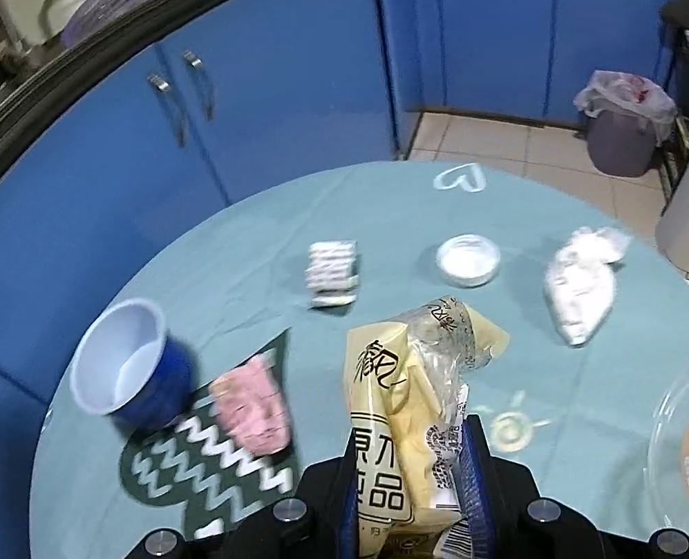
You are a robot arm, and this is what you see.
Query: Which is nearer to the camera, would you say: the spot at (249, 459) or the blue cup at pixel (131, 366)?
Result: the spot at (249, 459)
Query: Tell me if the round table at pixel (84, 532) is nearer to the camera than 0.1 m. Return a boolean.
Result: false
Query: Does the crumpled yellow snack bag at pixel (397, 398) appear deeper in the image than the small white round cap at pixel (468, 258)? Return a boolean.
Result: false
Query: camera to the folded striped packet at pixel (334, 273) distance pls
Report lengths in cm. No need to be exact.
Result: 29 cm
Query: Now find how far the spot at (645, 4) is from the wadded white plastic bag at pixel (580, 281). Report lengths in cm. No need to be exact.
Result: 133 cm
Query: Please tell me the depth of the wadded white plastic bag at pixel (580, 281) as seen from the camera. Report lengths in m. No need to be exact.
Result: 0.24 m
